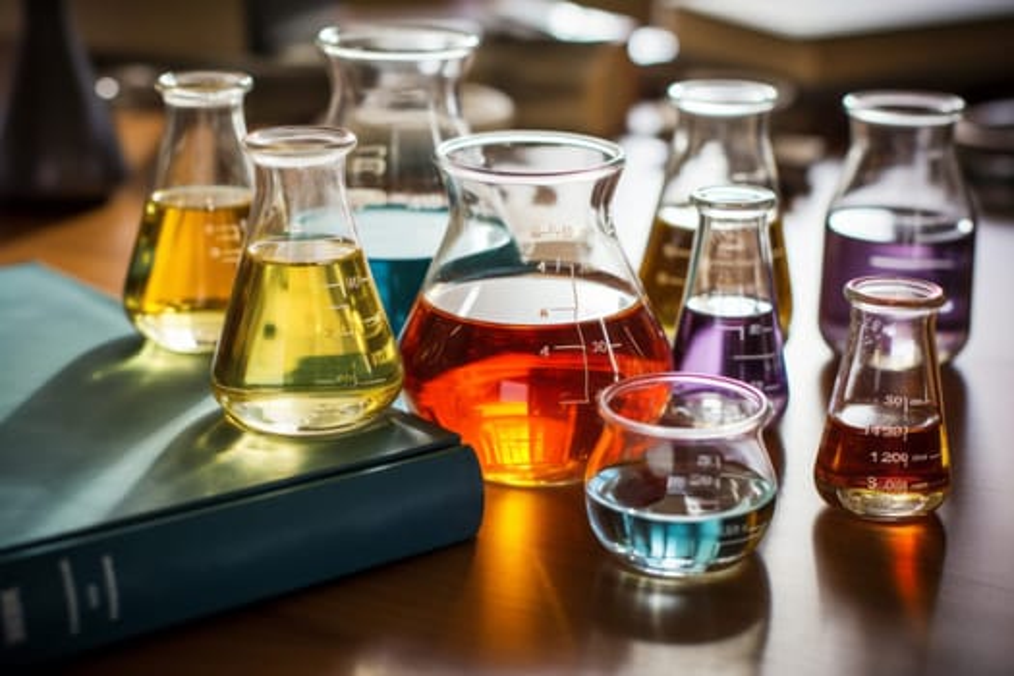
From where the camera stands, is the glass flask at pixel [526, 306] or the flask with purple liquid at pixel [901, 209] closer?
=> the glass flask
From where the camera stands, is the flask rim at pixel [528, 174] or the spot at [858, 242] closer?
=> the flask rim at pixel [528, 174]
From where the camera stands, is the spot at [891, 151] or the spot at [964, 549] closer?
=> the spot at [964, 549]
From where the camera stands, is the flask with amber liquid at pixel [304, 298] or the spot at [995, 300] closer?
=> the flask with amber liquid at pixel [304, 298]
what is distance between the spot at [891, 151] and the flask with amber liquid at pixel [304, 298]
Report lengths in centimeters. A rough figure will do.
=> 32 cm
